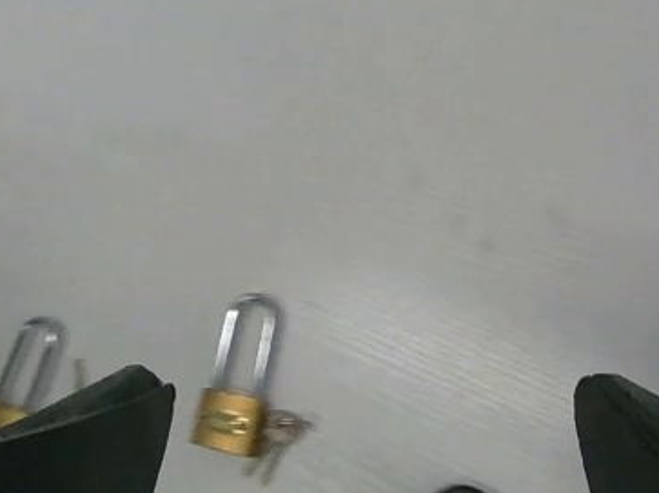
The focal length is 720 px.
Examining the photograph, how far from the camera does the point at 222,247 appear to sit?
1.157 ft

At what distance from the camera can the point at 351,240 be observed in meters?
0.330

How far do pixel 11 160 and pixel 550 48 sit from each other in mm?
297

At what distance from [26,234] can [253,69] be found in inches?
5.99

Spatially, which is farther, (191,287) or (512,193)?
(191,287)

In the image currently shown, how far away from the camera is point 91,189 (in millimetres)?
391

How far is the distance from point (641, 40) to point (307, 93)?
15.7cm

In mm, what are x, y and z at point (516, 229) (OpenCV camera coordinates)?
(81, -7, 305)

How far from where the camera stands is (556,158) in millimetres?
307

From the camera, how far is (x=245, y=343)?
0.333 meters

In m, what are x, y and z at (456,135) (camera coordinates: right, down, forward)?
(0.058, -0.051, 0.327)

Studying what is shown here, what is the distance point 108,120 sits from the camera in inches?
15.79

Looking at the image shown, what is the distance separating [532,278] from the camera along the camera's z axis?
296 mm

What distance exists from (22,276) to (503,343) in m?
0.257

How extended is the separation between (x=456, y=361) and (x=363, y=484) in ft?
0.215

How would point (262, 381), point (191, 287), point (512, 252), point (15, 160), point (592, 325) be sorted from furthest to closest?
point (15, 160) > point (191, 287) > point (262, 381) > point (512, 252) > point (592, 325)

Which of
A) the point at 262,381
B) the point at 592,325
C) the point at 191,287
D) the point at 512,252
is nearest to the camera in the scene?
the point at 592,325

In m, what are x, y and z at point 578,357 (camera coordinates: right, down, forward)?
(0.101, 0.045, 0.280)

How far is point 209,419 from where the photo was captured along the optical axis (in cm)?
31.7

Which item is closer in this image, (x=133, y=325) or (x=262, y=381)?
(x=262, y=381)

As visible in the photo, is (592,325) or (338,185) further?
(338,185)

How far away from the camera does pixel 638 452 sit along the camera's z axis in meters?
0.108

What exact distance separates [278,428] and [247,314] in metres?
0.057
